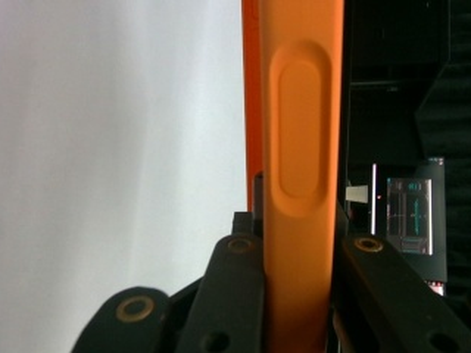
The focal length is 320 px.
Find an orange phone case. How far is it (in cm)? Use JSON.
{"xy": [300, 24], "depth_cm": 5.1}
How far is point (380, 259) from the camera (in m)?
0.070
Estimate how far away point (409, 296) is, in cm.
5.8
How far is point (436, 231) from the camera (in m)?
1.556
